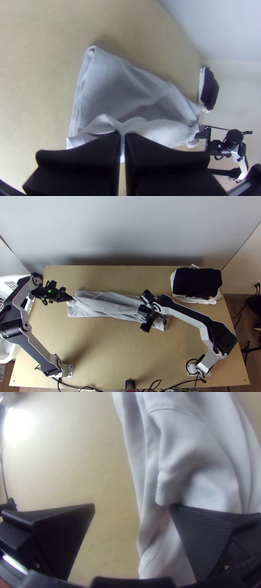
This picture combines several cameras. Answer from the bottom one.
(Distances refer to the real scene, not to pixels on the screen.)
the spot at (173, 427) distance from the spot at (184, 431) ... 10 millimeters
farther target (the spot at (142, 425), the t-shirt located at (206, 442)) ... the spot at (142, 425)
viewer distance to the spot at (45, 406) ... 152 millimeters
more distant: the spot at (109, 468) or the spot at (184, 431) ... the spot at (109, 468)
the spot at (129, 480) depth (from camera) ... 140 millimeters
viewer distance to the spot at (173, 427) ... 90 millimeters
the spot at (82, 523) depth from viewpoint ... 88 millimeters
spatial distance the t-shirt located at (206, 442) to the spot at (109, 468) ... 106 millimeters
